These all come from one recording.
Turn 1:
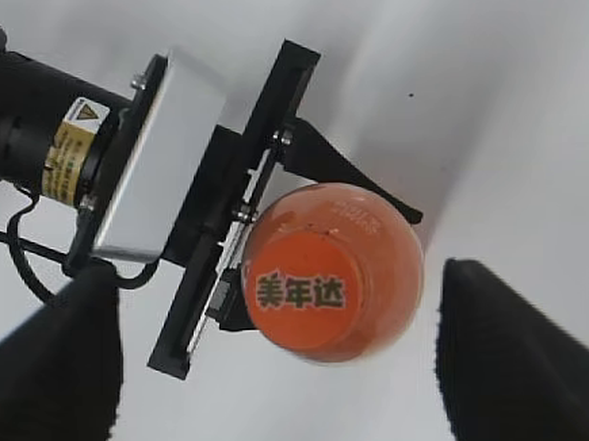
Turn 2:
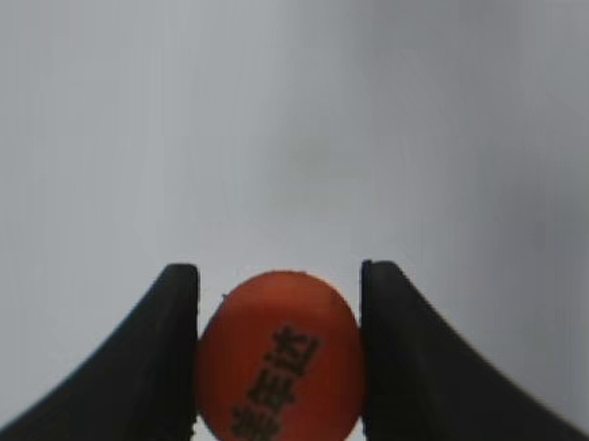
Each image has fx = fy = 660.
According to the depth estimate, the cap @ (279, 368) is 10.8 centimetres from the camera.
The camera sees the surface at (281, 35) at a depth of 23.5 centimetres.
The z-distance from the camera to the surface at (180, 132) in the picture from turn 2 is 24.1 centimetres.
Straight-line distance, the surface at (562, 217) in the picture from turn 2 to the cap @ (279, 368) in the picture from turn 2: 15.6 centimetres.
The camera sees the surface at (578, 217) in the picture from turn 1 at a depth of 37.6 centimetres.
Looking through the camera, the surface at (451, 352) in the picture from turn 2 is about 8.9 centimetres away.
